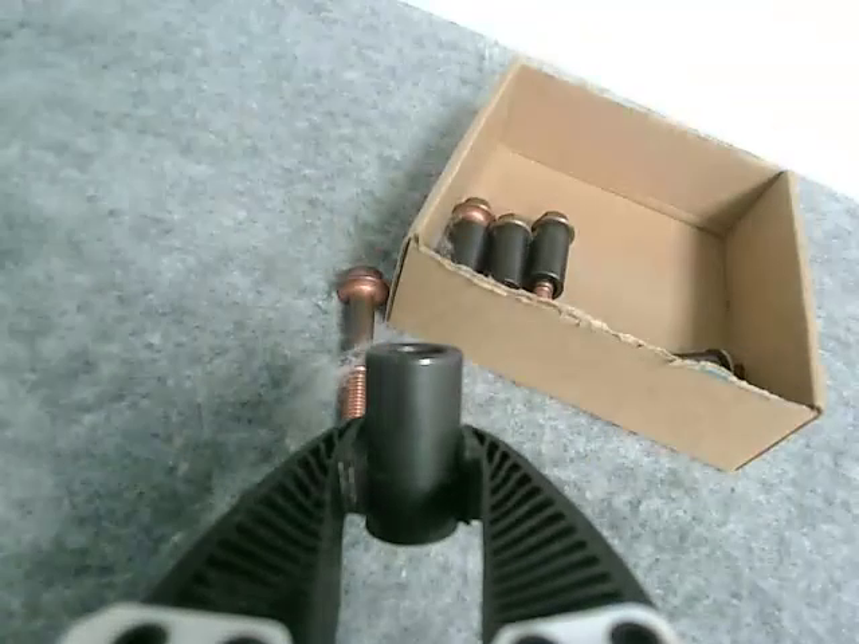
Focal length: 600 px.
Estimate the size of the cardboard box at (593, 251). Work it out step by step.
Physical size ≈ 15.4 cm
Endpoints: (437, 186), (817, 345)
Size in pixels = √((817 - 437)² + (345 - 186)²) = 412 px
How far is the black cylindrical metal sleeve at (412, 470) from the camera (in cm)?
10.9
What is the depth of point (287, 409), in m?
0.210
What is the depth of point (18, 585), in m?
0.159
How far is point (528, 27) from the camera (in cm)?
42.2
